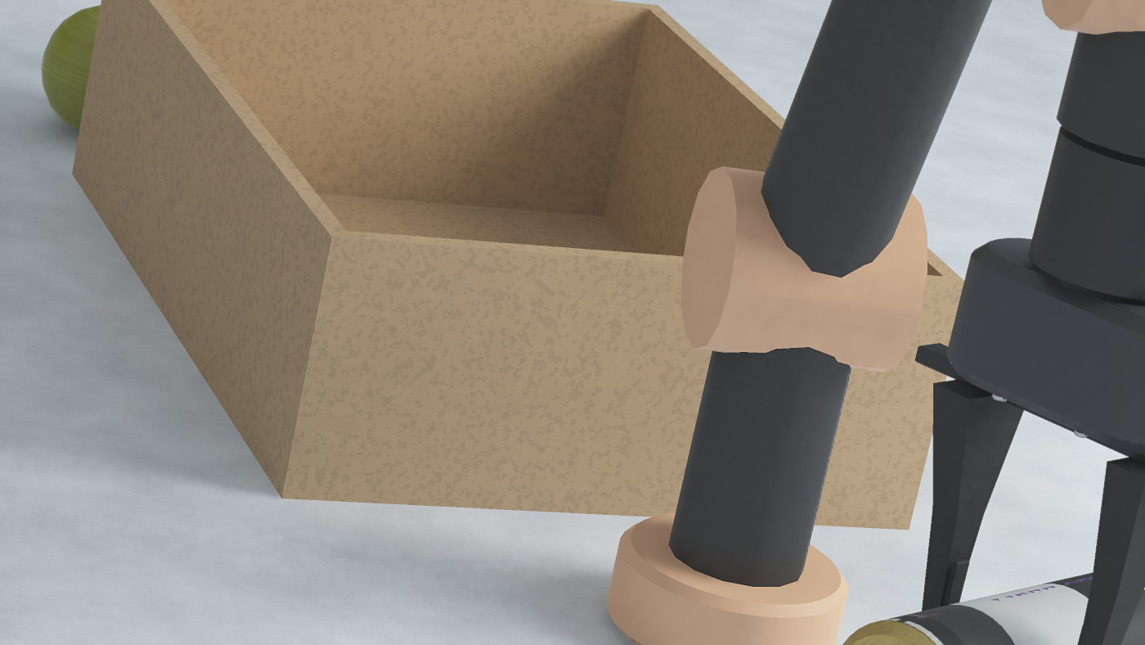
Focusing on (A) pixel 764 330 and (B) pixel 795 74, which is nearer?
(A) pixel 764 330

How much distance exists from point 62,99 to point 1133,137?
0.95 m

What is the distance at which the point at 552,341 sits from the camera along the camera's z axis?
5.866 ft

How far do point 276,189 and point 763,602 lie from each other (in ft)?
0.97

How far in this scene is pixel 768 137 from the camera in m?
2.03

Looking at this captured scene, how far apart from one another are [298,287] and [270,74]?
375mm

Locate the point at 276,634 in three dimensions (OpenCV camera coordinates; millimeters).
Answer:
(-117, 123, 1641)

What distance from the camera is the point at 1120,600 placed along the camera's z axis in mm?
1366

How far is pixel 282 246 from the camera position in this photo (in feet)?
5.89

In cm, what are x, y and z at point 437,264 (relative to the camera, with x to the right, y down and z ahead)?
(-5.7, -2.4, 175.5)

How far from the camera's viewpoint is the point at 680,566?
5.572ft

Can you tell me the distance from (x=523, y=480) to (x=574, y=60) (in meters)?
0.42

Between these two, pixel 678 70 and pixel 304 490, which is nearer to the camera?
pixel 304 490

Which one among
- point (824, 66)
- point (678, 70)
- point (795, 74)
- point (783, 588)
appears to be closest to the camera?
point (824, 66)

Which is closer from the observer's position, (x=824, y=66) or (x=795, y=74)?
(x=824, y=66)

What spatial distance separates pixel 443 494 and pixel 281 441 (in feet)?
0.25

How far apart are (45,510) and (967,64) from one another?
110.9 centimetres

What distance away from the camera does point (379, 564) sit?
5.669 feet

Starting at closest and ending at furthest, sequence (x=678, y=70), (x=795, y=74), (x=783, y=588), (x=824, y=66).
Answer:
(x=824, y=66) < (x=783, y=588) < (x=678, y=70) < (x=795, y=74)

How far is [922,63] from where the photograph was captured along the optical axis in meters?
1.57

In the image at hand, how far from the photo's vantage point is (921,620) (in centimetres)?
135.9

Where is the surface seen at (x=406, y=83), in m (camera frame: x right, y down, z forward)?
(-0.086, -0.124, 2.153)

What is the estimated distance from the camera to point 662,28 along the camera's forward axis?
7.097ft
